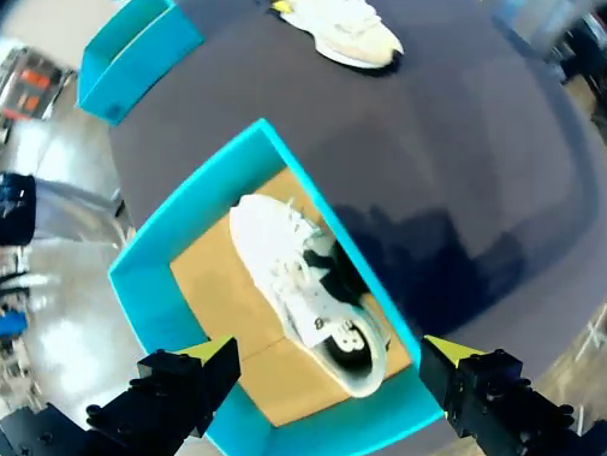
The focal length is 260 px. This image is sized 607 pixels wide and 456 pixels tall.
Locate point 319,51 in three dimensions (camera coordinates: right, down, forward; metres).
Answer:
(0.018, -0.317, 0.375)

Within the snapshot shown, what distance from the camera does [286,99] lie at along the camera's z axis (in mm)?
391

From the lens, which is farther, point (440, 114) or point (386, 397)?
point (440, 114)

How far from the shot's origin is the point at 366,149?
361mm

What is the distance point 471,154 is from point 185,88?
0.558 m

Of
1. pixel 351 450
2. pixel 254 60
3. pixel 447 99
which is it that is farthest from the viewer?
pixel 254 60

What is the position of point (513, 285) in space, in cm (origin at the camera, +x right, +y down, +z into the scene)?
(34.0, 9.0, 30.1)

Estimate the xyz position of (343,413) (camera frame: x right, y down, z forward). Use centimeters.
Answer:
(5.3, 28.0, 30.8)

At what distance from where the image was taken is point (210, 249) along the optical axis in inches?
15.51

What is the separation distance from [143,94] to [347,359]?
689mm

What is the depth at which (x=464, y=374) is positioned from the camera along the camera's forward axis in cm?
6.4

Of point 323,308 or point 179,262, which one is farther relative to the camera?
point 179,262

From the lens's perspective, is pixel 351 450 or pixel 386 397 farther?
pixel 386 397

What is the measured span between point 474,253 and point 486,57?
40.3 centimetres

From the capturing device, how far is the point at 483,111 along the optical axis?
32.5 cm

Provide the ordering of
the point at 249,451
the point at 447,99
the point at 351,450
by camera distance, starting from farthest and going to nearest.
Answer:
the point at 447,99 > the point at 249,451 > the point at 351,450

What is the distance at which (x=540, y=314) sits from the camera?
0.928ft

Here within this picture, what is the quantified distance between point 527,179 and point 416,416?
40.9 cm

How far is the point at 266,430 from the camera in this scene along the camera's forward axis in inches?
13.26

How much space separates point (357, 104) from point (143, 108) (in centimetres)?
48.0

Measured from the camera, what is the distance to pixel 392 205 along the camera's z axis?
34.9cm

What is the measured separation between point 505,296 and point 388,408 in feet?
0.841

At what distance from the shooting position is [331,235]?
13.68 inches
